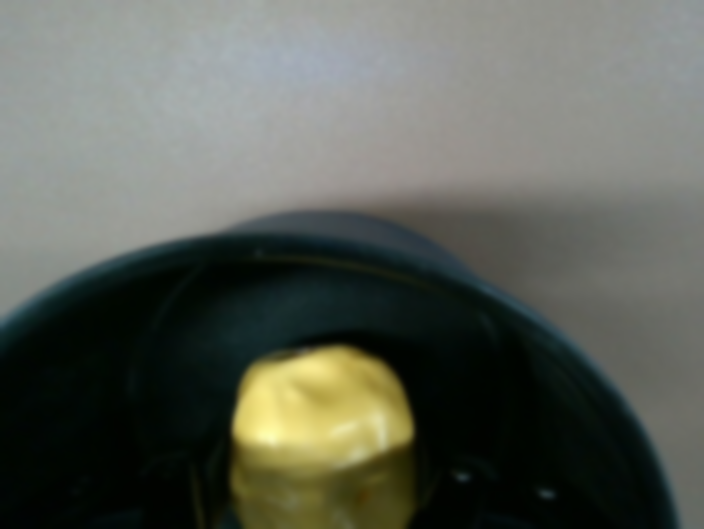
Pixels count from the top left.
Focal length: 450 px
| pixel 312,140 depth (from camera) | 0.16 m. |
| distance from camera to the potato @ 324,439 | 0.12 m. |
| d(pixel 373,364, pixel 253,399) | 0.04 m. |
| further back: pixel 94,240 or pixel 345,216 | Pixel 94,240. |
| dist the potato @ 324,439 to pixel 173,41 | 0.14 m. |
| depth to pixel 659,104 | 0.15 m. |
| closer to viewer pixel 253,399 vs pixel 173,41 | Pixel 253,399. |
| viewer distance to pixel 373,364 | 0.14 m. |
